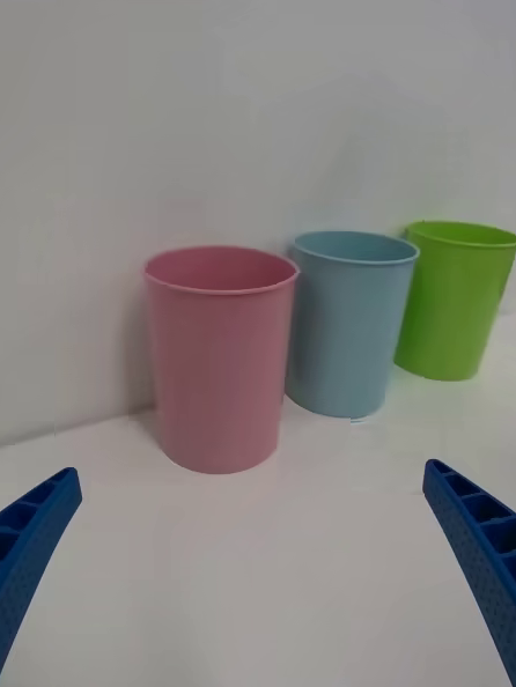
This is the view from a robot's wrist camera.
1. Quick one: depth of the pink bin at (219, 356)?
450mm
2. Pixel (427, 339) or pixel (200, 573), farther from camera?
pixel (427, 339)
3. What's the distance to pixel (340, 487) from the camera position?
500mm
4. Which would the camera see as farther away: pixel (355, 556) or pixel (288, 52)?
pixel (288, 52)
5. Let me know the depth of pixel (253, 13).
506mm
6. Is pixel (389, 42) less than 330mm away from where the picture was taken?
no
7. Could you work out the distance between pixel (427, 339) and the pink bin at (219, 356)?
400mm
